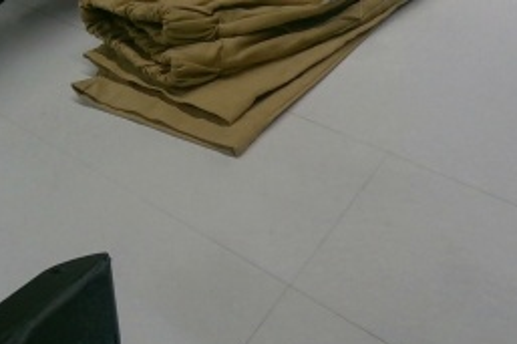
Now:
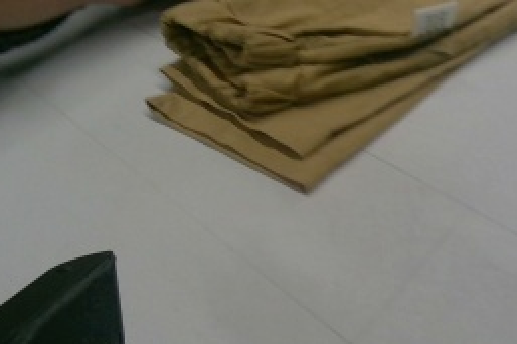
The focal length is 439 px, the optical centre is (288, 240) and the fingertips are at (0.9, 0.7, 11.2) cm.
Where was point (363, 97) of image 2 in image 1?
[283, 64]
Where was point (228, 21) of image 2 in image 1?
[145, 1]
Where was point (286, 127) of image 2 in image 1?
[213, 97]
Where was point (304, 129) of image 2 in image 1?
[230, 97]
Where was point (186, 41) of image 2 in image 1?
[106, 24]
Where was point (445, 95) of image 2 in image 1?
[361, 56]
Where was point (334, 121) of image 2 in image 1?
[258, 88]
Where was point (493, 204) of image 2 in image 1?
[411, 147]
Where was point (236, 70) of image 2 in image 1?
[159, 48]
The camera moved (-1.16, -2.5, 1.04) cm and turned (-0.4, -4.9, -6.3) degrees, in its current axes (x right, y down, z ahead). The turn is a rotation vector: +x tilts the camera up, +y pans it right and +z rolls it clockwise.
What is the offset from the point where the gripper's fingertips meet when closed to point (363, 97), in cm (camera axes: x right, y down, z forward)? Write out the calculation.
Same point in image 1: (283, 64)
Lens distortion: small
With the camera's turn undone = (283, 64) rotated by (0.4, 4.9, 6.3) degrees = (340, 62)
Shift in y = 62 - 97 = -35 px
Pixels from centre = 62 - 240 = -178 px
Depth = (focal length * move down - pixels from centre * move ahead) / shift = (439 * (-2.5) - (-178) * 1.04) / (-35) = (-1097.5 - (-185.12)) / (-35) = -912.38 / (-35) = 26.1 cm
Right of the camera = (x - centre x) * depth / focal length = (363 - 288) * 26.1 / 439 = 4.5 cm
Down from the camera = (y - centre y) * depth / focal length = (97 - 240) * 26.1 / 439 = -8.5 cm
Offset = (right, down, depth) - fingertips = (4.5, -8.5, 26.1) - (0.9, 0.7, 11.2) = (3.6, -9.2, 14.9) cm
Between the fingers? no
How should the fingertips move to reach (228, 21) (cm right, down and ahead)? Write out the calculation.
Same point in image 1: (145, 1)
Lens distortion: small
With the camera's turn undone = (145, 1) rotated by (0.4, 4.9, 6.3) degrees = (211, -10)
Shift in y = -10 - 21 = -31 px
Pixels from centre = -10 - 240 = -250 px
Depth = (focal length * move down - pixels from centre * move ahead) / shift = (439 * (-2.5) - (-250) * 1.04) / (-31) = (-1097.5 - (-260)) / (-31) = -837.5 / (-31) = 27.0 cm
Right of the camera: about -3.8 cm
Down from the camera: about -13.6 cm
Offset = (right, down, depth) - fingertips = (-3.8, -13.6, 27.0) - (0.9, 0.7, 11.2) = (-4.7, -14.3, 15.8) cm
Between the fingers? no
